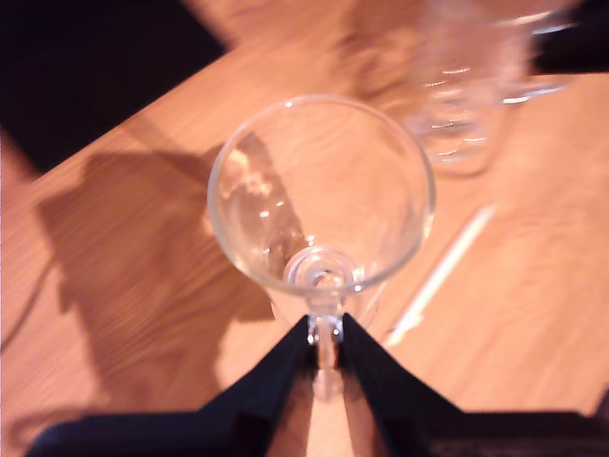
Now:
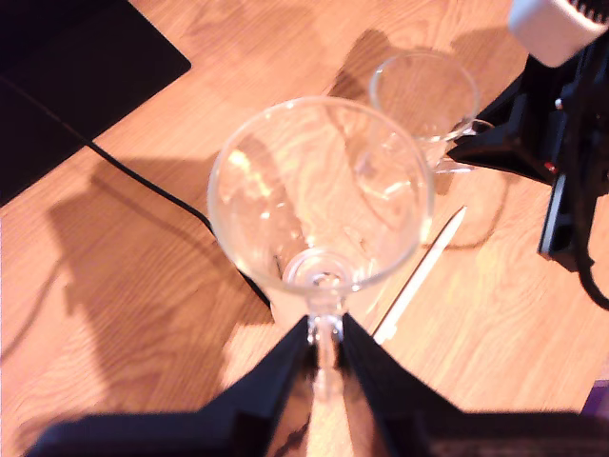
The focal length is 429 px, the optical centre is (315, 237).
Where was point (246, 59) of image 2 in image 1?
[284, 44]
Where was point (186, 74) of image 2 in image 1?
[223, 58]
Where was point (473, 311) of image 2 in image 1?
[495, 305]
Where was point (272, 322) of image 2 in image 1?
hidden
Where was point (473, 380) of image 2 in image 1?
[492, 372]
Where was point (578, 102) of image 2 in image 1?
out of view
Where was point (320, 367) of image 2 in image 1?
moved
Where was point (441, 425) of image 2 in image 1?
on the gripper
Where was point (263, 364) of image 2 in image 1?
on the gripper
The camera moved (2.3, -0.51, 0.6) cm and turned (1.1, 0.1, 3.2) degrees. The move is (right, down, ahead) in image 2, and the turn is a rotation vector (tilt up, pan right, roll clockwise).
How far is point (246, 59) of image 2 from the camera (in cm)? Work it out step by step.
Match in image 1: (284, 44)
Lens distortion: small
With the camera's turn undone = (284, 44) rotated by (-1.1, -0.1, -3.2) degrees = (273, 56)
Parallax in x = 273 - 246 = 27 px
Pixels from centre = 273 - 315 = -42 px
Depth = (focal length * move right - pixels from centre * move ahead) / parallax = (429 * 2.3 - (-42) * 0.6) / 27 = (986.7 - (-25.2)) / 27 = 1011.9 / 27 = 37.5 cm
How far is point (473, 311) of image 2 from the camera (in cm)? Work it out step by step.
Match in image 1: (495, 305)
Lens distortion: small
With the camera's turn undone = (495, 305) rotated by (-1.1, -0.1, -3.2) degrees = (498, 303)
Parallax in x = 498 - 473 = 25 px
Pixels from centre = 498 - 315 = 183 px
Depth = (focal length * move right - pixels from centre * move ahead) / parallax = (429 * 2.3 - 183 * 0.6) / 25 = (986.7 - 109.8) / 25 = 876.9 / 25 = 35.1 cm
